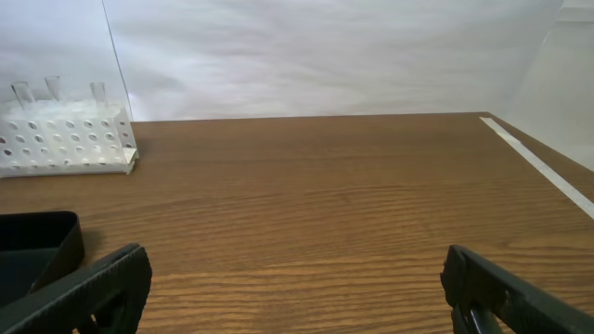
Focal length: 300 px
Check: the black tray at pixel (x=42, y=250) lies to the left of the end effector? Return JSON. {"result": true}
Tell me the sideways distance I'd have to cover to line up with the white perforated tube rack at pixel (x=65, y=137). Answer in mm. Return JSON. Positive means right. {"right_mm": -334}
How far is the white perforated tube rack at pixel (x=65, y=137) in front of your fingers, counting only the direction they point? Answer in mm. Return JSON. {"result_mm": 277}
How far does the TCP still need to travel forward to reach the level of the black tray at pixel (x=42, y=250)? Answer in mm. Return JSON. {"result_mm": 129}
